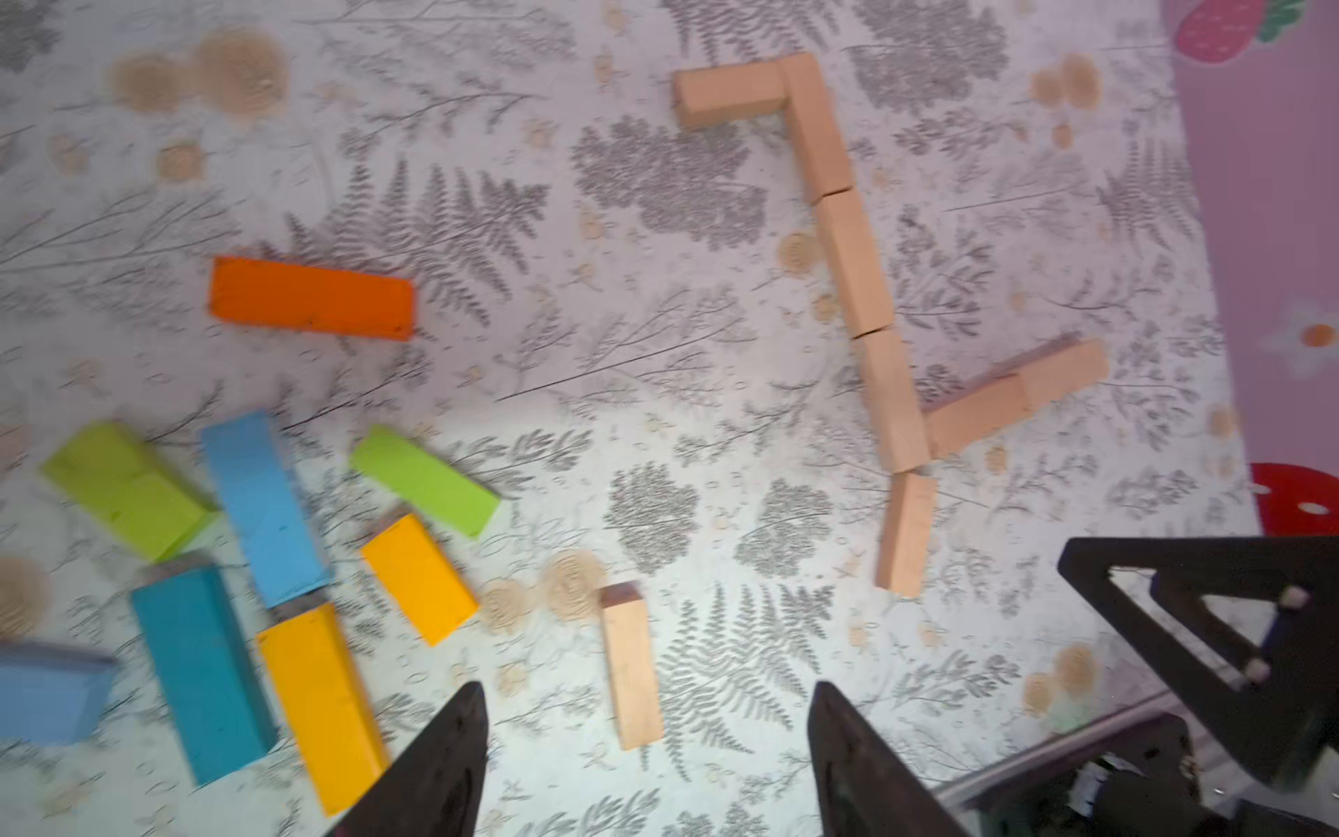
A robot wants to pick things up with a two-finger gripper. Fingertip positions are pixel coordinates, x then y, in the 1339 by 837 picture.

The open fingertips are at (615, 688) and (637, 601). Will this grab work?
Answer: No

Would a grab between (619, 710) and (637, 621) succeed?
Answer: No

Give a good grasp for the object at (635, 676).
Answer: [[587, 676], [667, 654]]

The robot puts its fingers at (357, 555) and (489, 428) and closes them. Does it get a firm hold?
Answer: No

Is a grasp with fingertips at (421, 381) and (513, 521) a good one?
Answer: No

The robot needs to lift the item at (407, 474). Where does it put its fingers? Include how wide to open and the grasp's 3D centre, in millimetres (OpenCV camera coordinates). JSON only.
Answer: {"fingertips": [[345, 448], [504, 521]], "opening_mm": 88, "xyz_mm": [-121, 26, 252]}

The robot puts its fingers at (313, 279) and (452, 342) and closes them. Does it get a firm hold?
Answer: No

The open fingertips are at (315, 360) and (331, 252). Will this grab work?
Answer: Yes

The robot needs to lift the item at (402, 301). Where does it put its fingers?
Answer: [[319, 356], [328, 256]]

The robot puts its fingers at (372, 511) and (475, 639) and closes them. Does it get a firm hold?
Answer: Yes

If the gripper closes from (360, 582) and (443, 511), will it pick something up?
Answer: No

